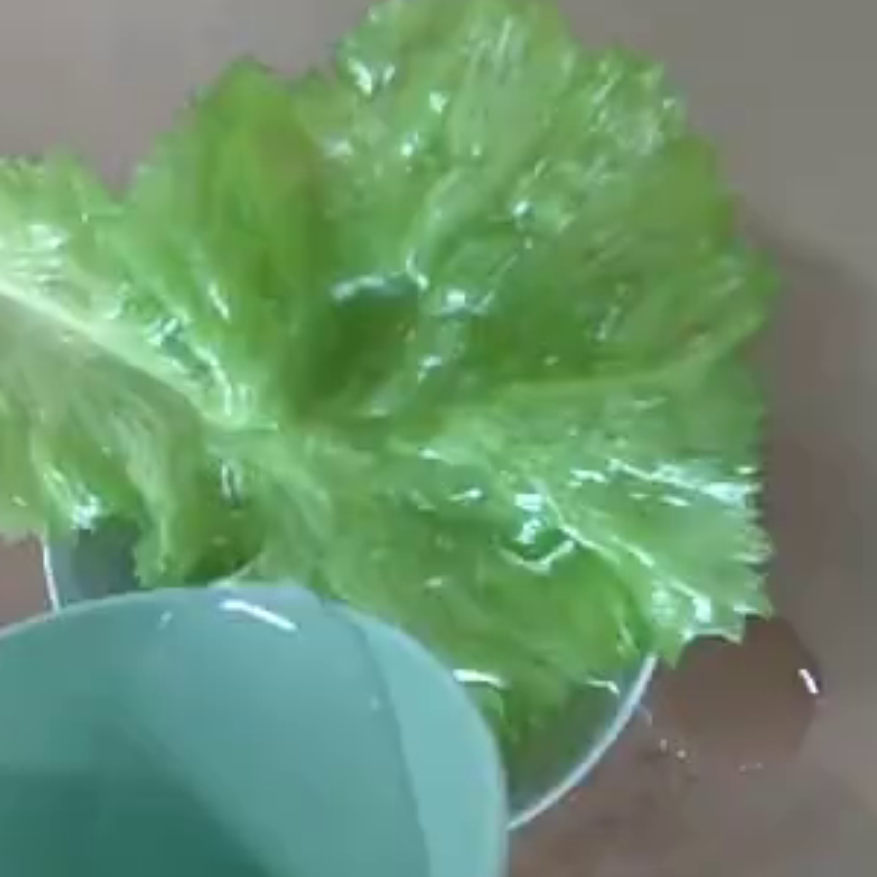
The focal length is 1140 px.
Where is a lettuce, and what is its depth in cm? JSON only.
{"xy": [390, 343], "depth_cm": 17.8}
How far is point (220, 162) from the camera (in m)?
0.167
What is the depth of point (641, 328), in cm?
16.1
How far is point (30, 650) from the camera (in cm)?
13.7
